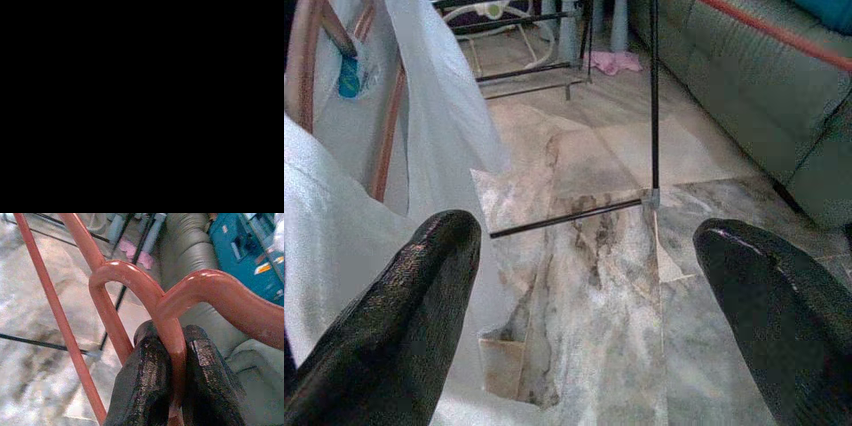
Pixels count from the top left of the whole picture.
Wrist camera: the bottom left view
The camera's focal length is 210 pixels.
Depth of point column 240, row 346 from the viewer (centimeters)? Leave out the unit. 62.7
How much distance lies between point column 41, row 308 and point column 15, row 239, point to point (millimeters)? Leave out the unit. 404
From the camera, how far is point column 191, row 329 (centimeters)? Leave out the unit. 8.1
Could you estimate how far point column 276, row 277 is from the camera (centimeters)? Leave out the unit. 57.8
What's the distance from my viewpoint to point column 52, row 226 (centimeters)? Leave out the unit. 114.3
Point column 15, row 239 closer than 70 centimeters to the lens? no
